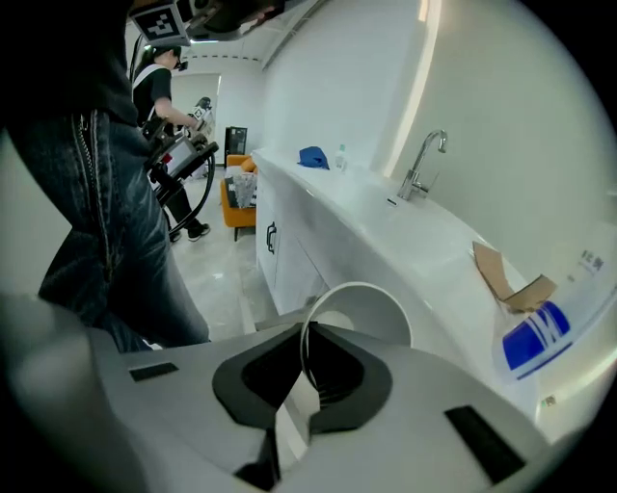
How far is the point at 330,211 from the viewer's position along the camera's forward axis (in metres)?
0.170

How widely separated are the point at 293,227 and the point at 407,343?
33.2 centimetres

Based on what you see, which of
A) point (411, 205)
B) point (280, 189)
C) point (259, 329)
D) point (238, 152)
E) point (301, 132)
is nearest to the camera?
point (259, 329)

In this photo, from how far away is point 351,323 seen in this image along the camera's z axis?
0.432 ft

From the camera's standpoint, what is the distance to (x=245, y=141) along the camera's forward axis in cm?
261.7

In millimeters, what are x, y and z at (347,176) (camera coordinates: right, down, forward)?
(176, -346, 608)

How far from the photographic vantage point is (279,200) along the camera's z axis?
0.438m

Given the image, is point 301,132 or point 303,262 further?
point 301,132

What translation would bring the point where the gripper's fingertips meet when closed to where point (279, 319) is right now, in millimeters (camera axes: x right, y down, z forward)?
(-54, 84, 167)

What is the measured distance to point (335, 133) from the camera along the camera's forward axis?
77.5 centimetres

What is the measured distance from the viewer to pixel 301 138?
1.139 metres

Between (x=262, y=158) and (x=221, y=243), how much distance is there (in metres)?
1.004

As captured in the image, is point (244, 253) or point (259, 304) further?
point (244, 253)

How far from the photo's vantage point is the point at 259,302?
870 mm

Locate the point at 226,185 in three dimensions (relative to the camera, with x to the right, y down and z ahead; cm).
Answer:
(-60.3, -48.1, 90.5)

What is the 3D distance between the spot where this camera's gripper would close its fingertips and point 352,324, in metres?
0.059

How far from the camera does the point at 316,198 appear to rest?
7.49 inches

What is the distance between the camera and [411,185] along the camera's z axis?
1.391 ft

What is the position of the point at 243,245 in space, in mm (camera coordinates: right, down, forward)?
(-587, -58, 1216)

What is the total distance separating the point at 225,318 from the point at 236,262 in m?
0.454

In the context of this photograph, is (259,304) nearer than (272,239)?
No

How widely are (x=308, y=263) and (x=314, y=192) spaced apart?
16.3 centimetres

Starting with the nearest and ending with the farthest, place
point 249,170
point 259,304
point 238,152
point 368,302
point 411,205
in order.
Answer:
point 368,302
point 411,205
point 259,304
point 249,170
point 238,152

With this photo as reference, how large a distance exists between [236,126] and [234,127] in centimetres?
4.8

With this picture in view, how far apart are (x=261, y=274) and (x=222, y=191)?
702 millimetres

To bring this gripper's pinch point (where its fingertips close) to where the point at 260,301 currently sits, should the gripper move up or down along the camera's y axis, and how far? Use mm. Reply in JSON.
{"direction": "down", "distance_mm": 272}

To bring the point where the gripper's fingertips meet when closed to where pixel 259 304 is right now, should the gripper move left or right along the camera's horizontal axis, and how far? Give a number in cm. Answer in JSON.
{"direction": "left", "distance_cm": 30.9}
